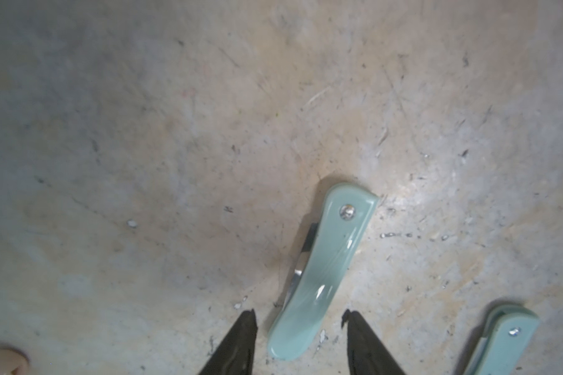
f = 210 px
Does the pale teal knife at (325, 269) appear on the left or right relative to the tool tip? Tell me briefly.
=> Measured against the claw, the pale teal knife at (325, 269) lies right.
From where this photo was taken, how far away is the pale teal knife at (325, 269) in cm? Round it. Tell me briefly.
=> The camera sees the pale teal knife at (325, 269) at a depth of 10 cm.
